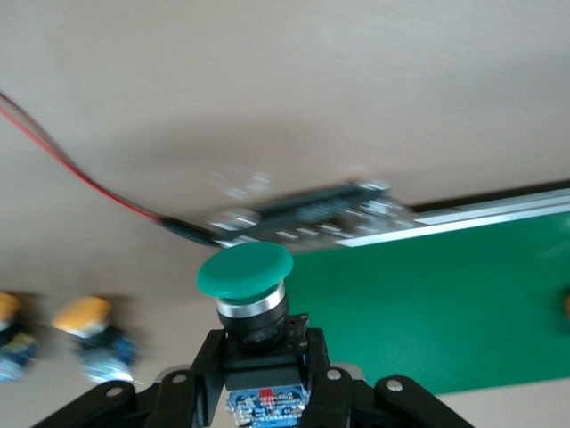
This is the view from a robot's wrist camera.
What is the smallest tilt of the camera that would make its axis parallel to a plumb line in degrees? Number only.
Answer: 21
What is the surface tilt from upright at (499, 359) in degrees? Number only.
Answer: 88
